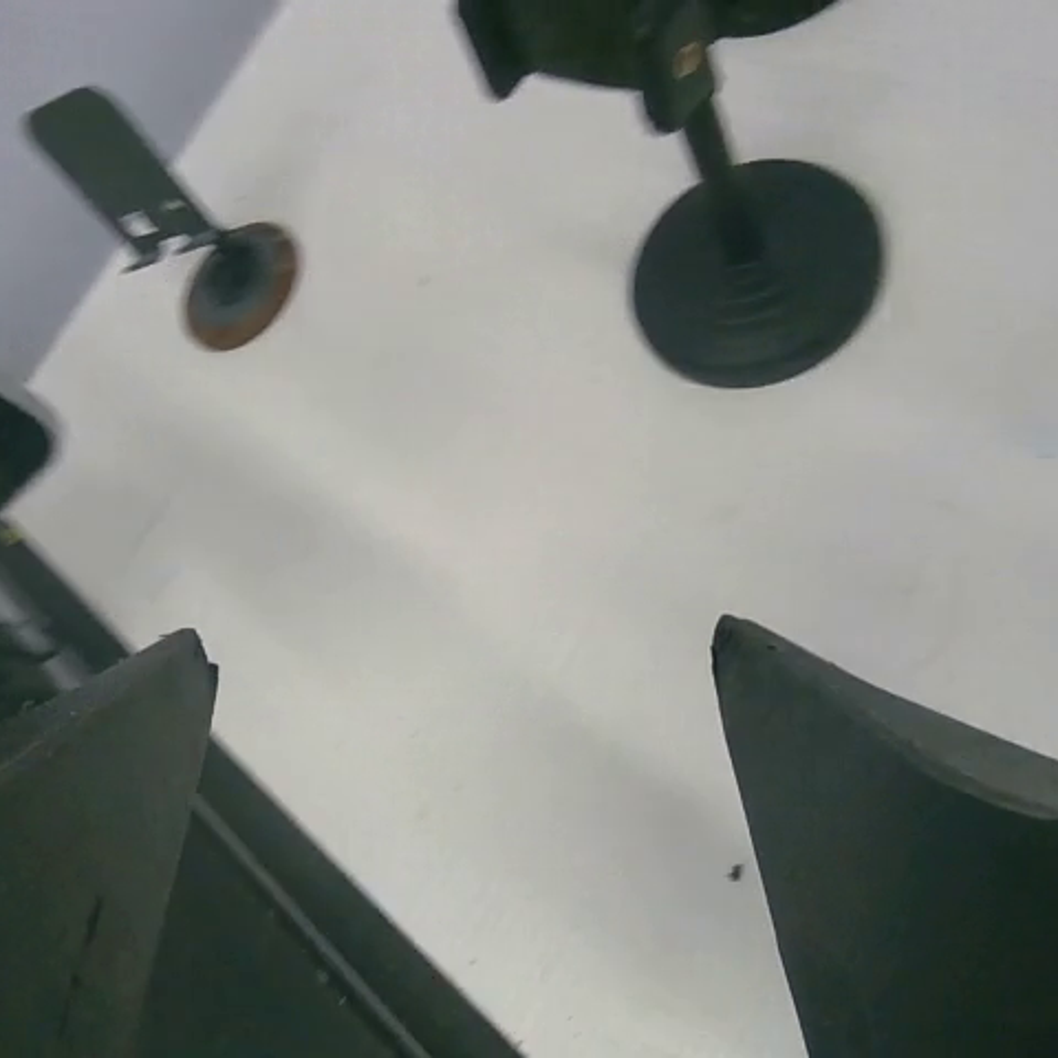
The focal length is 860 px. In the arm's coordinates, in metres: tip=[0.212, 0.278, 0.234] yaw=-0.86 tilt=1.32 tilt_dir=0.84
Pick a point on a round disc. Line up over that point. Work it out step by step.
Round disc: at (728, 325)
Spot straight below the gripper: (731, 789)
Offset right in the picture ≈ 0.026 m
Offset up in the picture ≈ 0.193 m
Picture right, in the arm's axes = (cos(yaw), sin(yaw)) = (cos(-0.86), sin(-0.86)) = (0.652, -0.758)
Picture up, in the arm's axes = (-sin(yaw), cos(yaw)) = (0.758, 0.652)
Move = offset right × picture right + offset up × picture up = 0.026 × (0.652, -0.758) + 0.193 × (0.758, 0.652) = (0.163, 0.106) m
Target = tip + move = (0.212, 0.278) + (0.163, 0.106) = (0.375, 0.384) m
Length of the move = √(0.163² + 0.106²) = 0.194 m
Lined up to begin with (within 0.02 m)? 0.194 ≥ 0.02, so no
